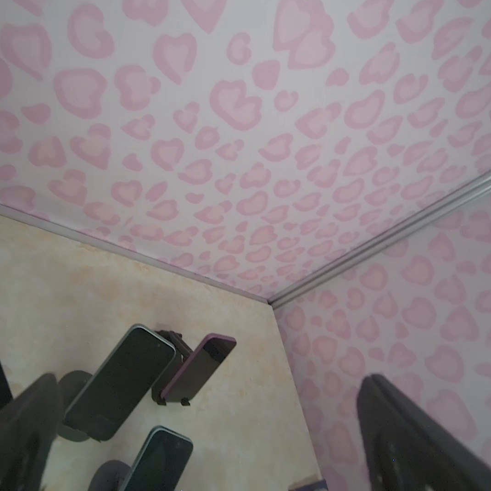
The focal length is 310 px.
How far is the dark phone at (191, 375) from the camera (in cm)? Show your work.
True size ≈ 15.2 cm
Edge pixels: (170, 402), (224, 335)
Size in the image = √((224 - 170)² + (402 - 335)²) = 86 px
Distance from the camera = focal length · true size / size in the image = 310 · 15.2 / 86 = 54.8 cm
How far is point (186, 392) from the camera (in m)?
0.54
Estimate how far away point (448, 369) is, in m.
0.69
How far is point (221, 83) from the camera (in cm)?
46.1
